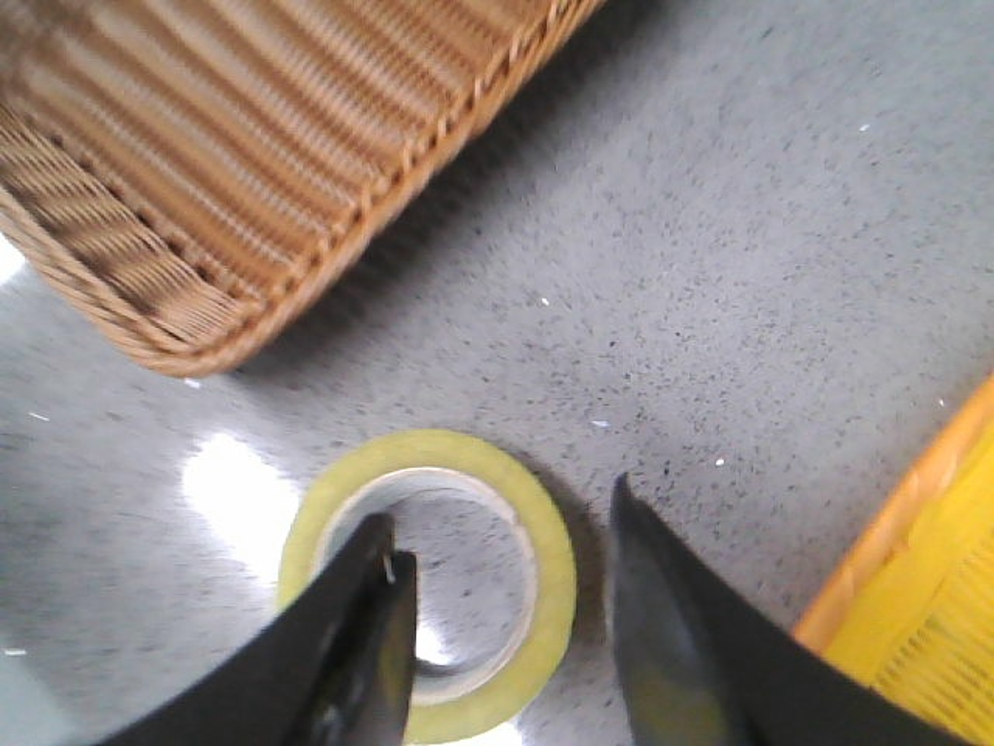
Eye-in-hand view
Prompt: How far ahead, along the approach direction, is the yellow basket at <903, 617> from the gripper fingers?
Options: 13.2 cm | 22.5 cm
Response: 13.2 cm

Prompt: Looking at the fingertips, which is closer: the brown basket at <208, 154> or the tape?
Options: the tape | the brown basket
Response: the tape

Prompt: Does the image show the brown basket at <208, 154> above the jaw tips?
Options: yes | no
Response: yes

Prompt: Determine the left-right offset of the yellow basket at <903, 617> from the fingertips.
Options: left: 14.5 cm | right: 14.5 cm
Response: right: 14.5 cm

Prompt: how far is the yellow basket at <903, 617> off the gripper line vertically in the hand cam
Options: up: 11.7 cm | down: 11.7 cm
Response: down: 11.7 cm

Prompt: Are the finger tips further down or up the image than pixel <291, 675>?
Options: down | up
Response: up

